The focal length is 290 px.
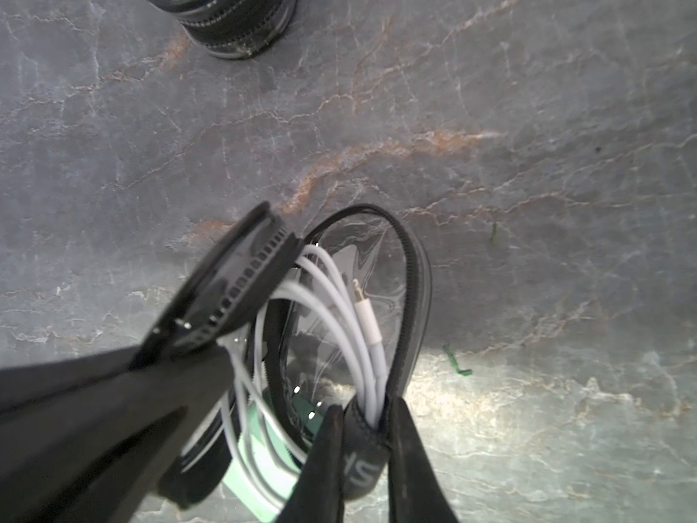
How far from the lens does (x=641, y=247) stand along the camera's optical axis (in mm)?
119

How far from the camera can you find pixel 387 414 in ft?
0.289

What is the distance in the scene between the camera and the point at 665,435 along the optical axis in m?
0.121

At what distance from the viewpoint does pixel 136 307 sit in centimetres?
19.7

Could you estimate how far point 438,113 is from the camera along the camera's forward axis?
138mm

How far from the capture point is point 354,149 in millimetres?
150

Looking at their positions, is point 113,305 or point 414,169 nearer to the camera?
point 414,169

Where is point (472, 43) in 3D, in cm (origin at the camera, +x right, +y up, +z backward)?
(5.8, 9.5, -13.2)

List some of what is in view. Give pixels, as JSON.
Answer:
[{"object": "coiled white cable", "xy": [349, 308]}]

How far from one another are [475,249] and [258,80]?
0.471 feet

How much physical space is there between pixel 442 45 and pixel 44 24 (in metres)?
0.265

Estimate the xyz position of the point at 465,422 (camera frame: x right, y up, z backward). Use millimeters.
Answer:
(58, -74, -144)

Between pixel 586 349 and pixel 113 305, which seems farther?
pixel 113 305

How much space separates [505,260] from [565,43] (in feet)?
0.301

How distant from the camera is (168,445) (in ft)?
0.257

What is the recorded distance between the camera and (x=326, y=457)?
0.245 feet

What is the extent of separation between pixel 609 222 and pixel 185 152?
22.3cm

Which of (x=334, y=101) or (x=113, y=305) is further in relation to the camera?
(x=113, y=305)
